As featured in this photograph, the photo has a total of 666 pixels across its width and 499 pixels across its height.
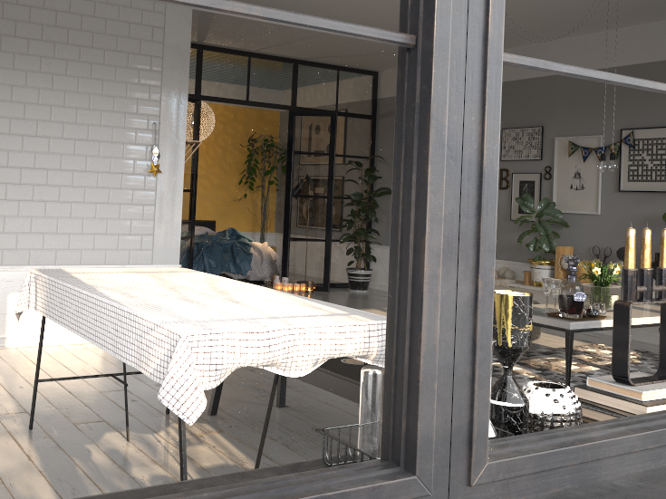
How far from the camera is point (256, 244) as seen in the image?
10.9 metres

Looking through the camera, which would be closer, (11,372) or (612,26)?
(11,372)

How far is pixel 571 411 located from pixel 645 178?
6.76m

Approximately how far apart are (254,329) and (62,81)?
418 cm

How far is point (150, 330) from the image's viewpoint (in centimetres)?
256

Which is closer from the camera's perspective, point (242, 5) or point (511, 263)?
point (242, 5)

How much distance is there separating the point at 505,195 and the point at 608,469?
8036mm

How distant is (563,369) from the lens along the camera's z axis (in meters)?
6.00

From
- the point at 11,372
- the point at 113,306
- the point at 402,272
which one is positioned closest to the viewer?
the point at 402,272

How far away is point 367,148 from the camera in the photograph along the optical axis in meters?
11.0

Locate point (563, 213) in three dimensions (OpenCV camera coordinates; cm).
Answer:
(239, -38, 839)

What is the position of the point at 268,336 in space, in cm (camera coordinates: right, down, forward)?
(-20, 27, 250)

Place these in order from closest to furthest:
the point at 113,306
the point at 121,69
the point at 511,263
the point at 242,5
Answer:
1. the point at 242,5
2. the point at 113,306
3. the point at 121,69
4. the point at 511,263

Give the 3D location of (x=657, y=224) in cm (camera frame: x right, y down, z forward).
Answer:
(300, -24, 749)

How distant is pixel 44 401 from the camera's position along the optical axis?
4498 mm

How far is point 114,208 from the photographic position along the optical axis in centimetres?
625

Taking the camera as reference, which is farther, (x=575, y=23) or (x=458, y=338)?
(x=575, y=23)

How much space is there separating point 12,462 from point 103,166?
3.10 meters

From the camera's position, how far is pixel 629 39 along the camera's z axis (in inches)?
302

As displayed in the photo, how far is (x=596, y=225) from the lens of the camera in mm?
8049

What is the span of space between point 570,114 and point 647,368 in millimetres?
3070

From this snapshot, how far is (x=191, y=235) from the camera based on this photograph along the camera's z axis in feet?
31.5

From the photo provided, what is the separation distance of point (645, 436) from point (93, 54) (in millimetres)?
5604
